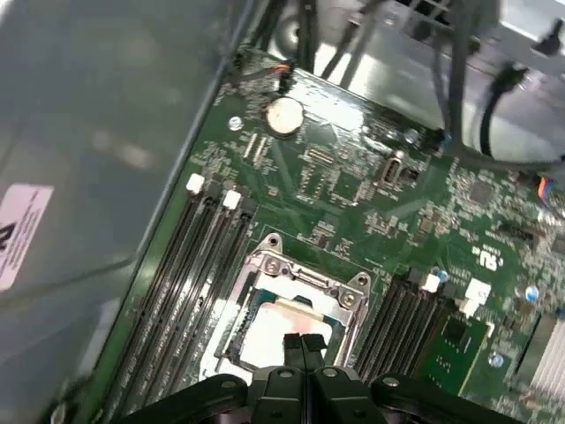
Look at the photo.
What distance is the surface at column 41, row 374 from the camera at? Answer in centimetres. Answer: 14.4 centimetres
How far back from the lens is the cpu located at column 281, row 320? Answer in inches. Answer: 7.5 inches
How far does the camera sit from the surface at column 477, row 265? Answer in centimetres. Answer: 20.4 centimetres
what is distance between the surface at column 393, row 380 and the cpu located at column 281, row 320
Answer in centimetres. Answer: 9.0 centimetres
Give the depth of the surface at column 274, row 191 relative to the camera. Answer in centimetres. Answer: 19.8 centimetres
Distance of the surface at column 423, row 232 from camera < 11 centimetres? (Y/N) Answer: N
